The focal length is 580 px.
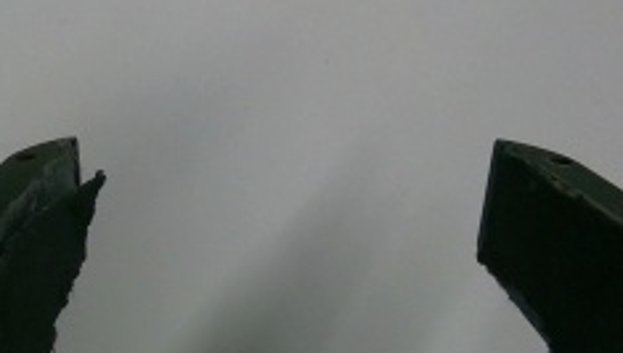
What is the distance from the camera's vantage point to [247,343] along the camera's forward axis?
145 millimetres

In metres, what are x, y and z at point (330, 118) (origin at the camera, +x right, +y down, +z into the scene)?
(0.005, -0.018, 0.181)

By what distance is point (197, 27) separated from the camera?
0.616ft

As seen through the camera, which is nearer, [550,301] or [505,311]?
[550,301]

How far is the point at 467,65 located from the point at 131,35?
0.114m

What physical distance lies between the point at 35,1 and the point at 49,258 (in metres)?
0.135

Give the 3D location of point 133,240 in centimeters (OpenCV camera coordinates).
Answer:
(-4.8, 1.7, 15.0)

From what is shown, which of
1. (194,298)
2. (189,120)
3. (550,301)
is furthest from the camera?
(189,120)

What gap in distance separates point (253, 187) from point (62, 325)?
6.2cm

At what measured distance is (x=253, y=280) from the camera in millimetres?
152

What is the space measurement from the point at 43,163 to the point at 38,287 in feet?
0.061

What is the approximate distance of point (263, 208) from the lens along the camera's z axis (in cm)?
16.2

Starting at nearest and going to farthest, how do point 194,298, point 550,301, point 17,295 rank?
point 17,295 < point 550,301 < point 194,298

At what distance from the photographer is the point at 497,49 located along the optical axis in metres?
0.208

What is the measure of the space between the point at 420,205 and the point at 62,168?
0.112 m

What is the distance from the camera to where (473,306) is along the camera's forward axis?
0.162 m

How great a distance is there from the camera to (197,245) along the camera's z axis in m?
0.153

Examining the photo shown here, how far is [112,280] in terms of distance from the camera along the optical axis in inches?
5.68

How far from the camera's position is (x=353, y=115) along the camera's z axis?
0.602 feet

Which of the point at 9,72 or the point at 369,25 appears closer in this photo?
the point at 9,72

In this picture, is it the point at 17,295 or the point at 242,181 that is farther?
the point at 242,181

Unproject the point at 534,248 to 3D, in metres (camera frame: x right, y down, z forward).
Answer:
(0.033, 0.010, 0.091)

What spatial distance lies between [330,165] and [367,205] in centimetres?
1.6
